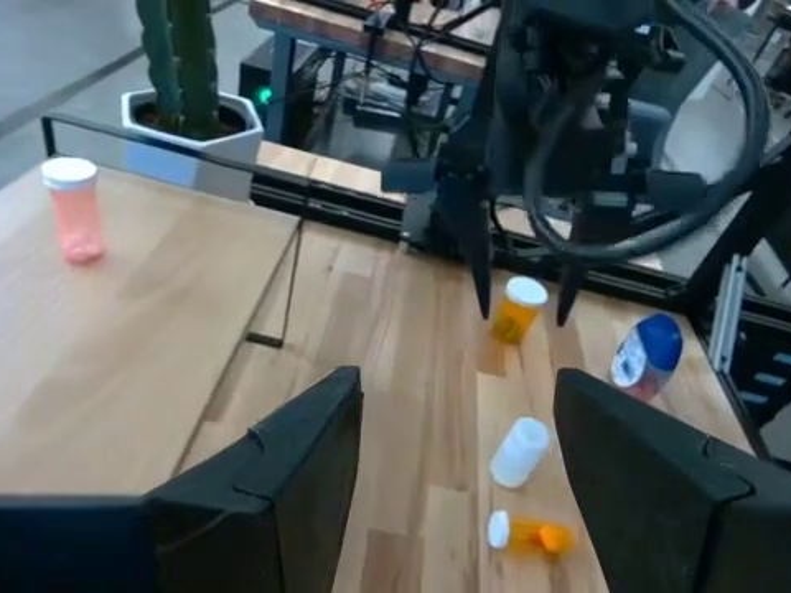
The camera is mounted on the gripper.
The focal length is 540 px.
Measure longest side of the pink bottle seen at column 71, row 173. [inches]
I'd put the pink bottle seen at column 71, row 173 at 2.6in.
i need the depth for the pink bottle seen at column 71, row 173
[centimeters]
Depth: 30.6cm.
